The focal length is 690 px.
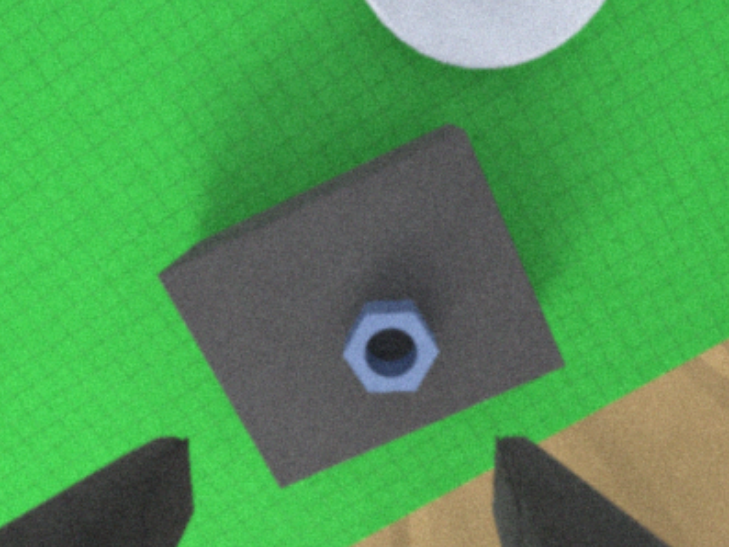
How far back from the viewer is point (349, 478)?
44.4 centimetres

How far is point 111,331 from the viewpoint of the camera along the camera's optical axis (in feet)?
1.383

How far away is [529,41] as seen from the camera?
1.169 feet

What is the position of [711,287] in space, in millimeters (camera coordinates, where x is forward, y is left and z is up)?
(408, -211, -8)

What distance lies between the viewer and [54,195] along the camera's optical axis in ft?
1.317

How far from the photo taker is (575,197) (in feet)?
1.299

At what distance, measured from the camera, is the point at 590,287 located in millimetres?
410

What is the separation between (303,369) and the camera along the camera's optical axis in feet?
1.125

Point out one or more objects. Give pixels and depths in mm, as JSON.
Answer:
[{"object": "box", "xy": [324, 278], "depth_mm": 331}, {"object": "nut", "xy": [397, 369], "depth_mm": 329}]

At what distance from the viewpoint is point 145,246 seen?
16.06 inches

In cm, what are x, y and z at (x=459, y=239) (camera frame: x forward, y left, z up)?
(32.5, -4.6, 1.6)
